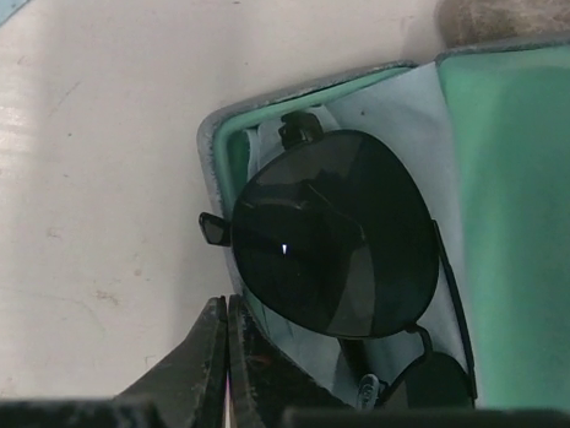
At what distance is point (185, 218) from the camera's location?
154 millimetres

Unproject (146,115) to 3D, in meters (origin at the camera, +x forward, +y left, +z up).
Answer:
(0.143, 0.039, 0.027)

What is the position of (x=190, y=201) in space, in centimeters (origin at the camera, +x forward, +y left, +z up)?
(15.3, 2.8, 0.4)

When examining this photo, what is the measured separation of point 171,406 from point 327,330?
0.267ft

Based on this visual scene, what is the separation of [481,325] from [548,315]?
2.7 cm

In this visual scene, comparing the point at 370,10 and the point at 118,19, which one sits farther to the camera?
the point at 370,10

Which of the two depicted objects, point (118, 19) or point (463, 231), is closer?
point (118, 19)

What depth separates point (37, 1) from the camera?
5.04 inches

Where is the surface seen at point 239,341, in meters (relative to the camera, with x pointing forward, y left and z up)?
(0.104, 0.010, -0.026)

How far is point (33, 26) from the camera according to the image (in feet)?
0.422

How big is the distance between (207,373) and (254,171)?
0.228 ft

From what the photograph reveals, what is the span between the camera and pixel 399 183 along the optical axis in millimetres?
149

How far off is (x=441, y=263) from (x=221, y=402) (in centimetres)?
9.6

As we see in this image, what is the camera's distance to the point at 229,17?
14.5 cm

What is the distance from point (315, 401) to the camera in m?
0.077

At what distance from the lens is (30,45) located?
12.9 centimetres

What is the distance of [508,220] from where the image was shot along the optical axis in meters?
0.143

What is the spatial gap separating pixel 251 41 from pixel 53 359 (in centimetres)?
10.9

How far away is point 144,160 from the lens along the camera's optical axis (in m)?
0.146

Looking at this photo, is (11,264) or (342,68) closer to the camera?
(11,264)

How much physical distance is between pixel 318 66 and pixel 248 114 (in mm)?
28
